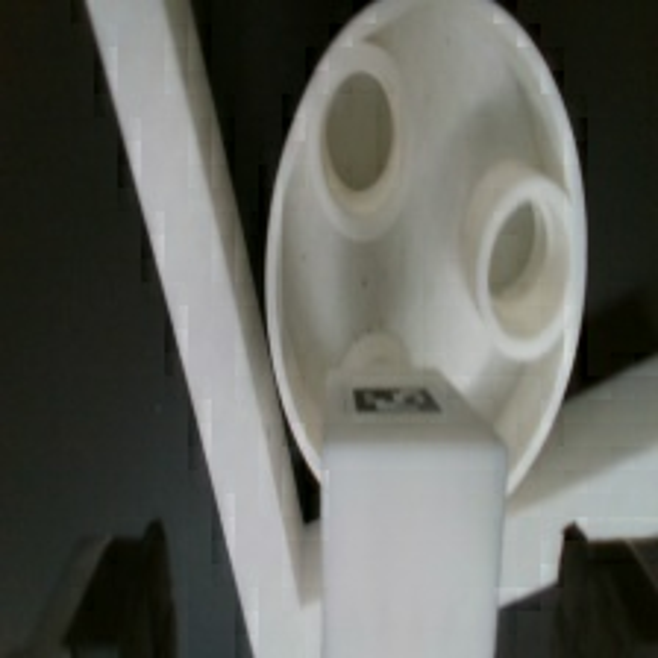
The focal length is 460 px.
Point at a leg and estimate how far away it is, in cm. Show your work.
Position in the image: (412, 544)
Endpoints: (324, 517), (500, 517)
Size in pixels = 500 - 324 = 176 px
Actual size ≈ 3.4 cm
Depth = focal length × actual size / size in pixels = 460 × 3.4 / 176 = 8.9 cm
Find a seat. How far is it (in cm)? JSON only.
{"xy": [412, 236], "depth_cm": 16.5}
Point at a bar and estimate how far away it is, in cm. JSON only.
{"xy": [207, 295], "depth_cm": 14.5}
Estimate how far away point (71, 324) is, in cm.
17.7
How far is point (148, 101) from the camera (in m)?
0.133
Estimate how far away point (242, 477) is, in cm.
15.8
